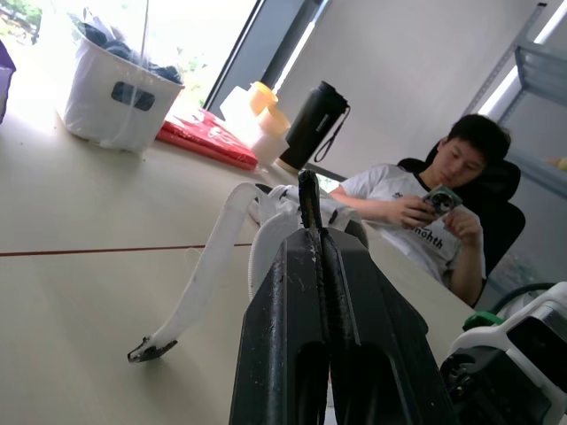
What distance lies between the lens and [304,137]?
0.72 meters

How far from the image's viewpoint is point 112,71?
0.32m

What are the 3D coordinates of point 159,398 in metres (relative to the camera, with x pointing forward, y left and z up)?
(0.167, 0.061, -0.090)

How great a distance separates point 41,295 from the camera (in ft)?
0.59

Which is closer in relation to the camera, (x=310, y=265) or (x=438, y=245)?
(x=310, y=265)

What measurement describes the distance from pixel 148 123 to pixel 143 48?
78mm

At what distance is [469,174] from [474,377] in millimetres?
1004

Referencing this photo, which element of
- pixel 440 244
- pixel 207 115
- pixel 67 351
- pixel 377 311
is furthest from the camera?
pixel 440 244

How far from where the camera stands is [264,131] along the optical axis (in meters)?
0.64

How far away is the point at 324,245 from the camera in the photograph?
0.278 ft

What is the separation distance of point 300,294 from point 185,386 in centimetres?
14.7

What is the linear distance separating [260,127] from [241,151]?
0.09 meters

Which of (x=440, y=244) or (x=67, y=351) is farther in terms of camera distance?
(x=440, y=244)

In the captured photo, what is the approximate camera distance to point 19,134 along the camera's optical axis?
29.5 centimetres

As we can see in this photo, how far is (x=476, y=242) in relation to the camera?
104.0cm

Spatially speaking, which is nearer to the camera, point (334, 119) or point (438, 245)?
point (334, 119)

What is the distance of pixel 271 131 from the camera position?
2.102ft

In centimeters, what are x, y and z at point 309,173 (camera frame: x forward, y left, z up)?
(9.3, -0.7, 1.1)

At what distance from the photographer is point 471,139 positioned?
102.6 cm

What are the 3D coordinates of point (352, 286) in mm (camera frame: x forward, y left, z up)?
(67, -13, -14)

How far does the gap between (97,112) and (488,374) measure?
1.243 feet

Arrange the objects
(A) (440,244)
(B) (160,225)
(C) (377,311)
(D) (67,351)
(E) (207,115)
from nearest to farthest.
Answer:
(C) (377,311), (D) (67,351), (B) (160,225), (E) (207,115), (A) (440,244)

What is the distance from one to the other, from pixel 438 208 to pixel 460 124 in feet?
1.10
